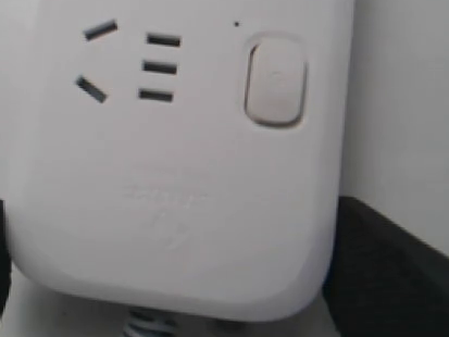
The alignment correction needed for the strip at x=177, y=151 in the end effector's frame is 0.00m to the right and 0.03m up.
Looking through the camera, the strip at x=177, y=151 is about 0.11m away.
